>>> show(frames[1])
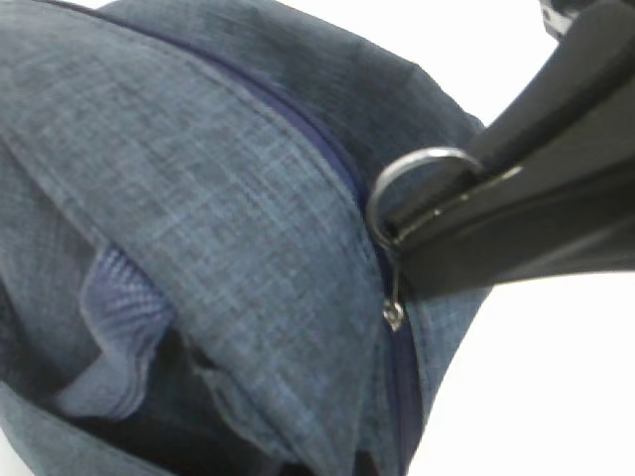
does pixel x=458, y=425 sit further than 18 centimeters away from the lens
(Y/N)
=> Y.
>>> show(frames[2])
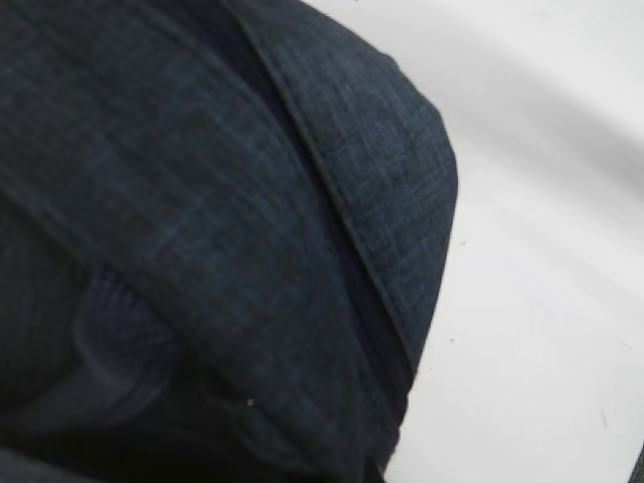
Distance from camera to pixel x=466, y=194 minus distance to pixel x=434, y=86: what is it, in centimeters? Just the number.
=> -5.5
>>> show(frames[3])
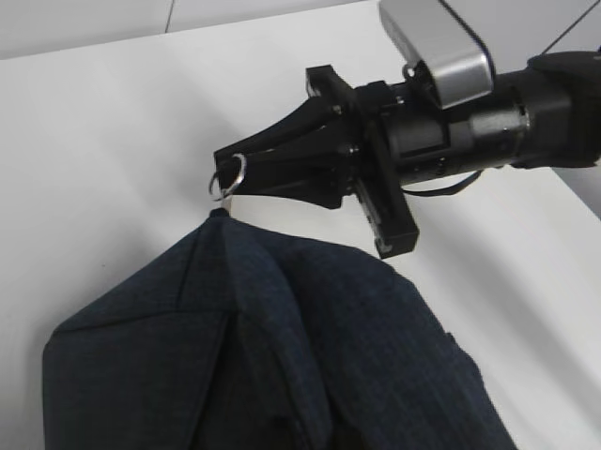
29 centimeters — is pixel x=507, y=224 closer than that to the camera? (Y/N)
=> N.
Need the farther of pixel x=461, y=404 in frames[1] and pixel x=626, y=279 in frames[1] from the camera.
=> pixel x=626, y=279 in frames[1]
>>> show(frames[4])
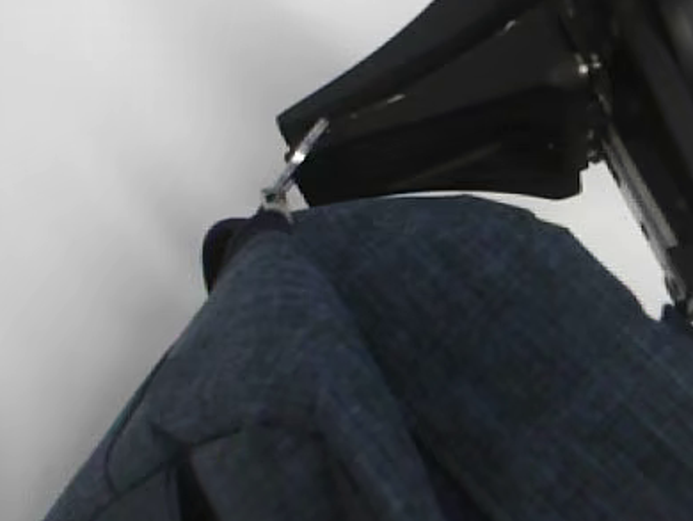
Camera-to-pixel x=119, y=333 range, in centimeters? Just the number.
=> 35.7
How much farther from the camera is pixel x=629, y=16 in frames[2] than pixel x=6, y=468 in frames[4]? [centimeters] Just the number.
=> 17.5
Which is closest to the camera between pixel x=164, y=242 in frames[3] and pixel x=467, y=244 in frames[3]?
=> pixel x=164, y=242 in frames[3]
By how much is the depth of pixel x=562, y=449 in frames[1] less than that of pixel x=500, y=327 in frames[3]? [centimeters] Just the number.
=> 17.0
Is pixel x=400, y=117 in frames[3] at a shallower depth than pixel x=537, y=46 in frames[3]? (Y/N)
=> Y.
